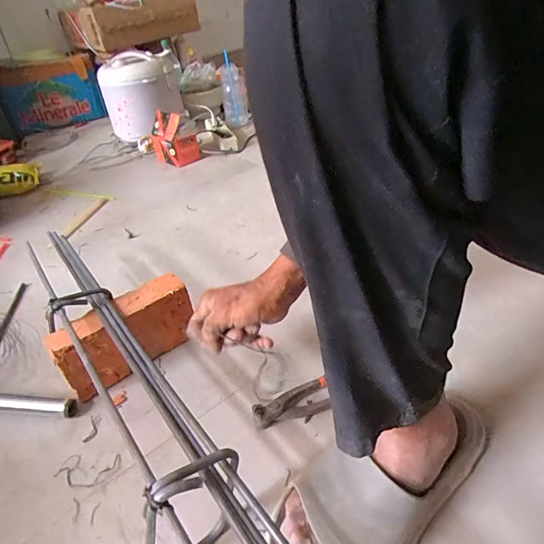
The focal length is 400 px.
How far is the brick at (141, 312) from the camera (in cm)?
56.2
